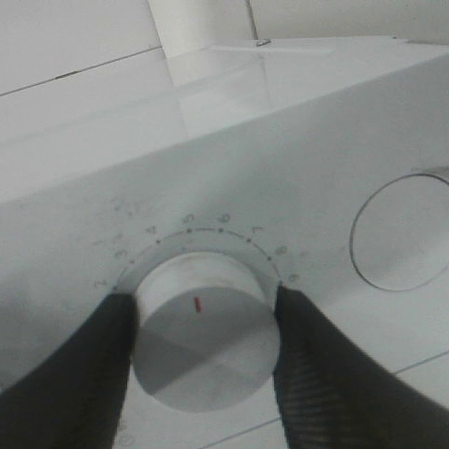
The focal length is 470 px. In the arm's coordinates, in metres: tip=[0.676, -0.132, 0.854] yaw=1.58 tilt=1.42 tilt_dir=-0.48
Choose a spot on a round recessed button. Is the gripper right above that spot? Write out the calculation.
Round recessed button: at (409, 235)
Where the gripper would land: (201, 327)
Offset right in the image ≈ -0.005 m (measured in the arm's xy plane; from this camera angle, the point appears right of the landing spot)
Offset up in the image ≈ -0.007 m (measured in the arm's xy plane; from this camera angle, the point appears above the landing spot)
Image right, in the arm's axes = (cos(yaw), sin(yaw)) = (cos(1.58), sin(1.58)) = (-0.009, 1.000)
Image up, in the arm's axes = (-sin(yaw), cos(yaw)) = (-1.000, -0.009)
Move = offset right × image right + offset up × image up = -0.005 × (-0.009, 1.000) + (-0.007) × (-1.000, -0.009) = (0.007, -0.005) m
Goal = tip + move = (0.676, -0.132) + (0.007, -0.005) = (0.683, -0.137) m
Length of the move = √(0.007² + (-0.005)²) = 0.009 m
Lined up (within 0.02 m)? 0.009 < 0.02, so yes
